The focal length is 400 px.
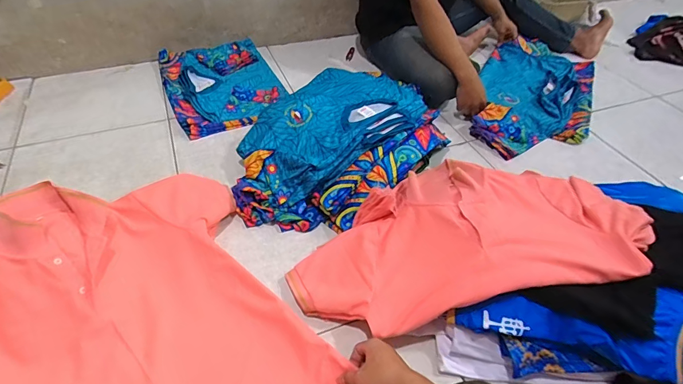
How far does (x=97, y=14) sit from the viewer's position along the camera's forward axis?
1277mm

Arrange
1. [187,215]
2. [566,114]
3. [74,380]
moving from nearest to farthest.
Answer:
[74,380]
[187,215]
[566,114]

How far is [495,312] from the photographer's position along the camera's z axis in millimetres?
654

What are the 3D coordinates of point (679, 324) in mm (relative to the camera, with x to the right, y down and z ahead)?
(557, 217, 652)

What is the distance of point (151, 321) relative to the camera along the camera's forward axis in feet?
2.306

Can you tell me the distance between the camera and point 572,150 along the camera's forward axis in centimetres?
112.7

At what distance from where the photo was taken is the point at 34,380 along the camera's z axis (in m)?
0.619

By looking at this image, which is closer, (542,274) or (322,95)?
(542,274)

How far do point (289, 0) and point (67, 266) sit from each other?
3.778 ft

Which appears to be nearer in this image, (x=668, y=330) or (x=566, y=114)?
(x=668, y=330)

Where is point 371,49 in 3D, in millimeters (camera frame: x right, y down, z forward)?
(105, -497, 1381)

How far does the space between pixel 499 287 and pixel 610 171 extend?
0.678m

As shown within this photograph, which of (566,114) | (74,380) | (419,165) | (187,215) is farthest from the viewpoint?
(566,114)

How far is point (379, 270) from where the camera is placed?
737 millimetres

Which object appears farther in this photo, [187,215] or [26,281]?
[187,215]

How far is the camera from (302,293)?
74.5 cm

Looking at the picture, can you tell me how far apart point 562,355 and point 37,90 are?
157.2 centimetres

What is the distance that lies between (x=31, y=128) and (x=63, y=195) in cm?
54.6

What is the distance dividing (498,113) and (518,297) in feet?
2.179

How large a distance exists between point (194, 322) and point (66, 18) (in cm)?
112.4

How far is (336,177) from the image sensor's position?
87.8 cm

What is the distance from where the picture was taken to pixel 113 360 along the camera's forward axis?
2.148 feet

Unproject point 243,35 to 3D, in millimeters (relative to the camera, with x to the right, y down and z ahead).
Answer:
(-361, -576, 1455)
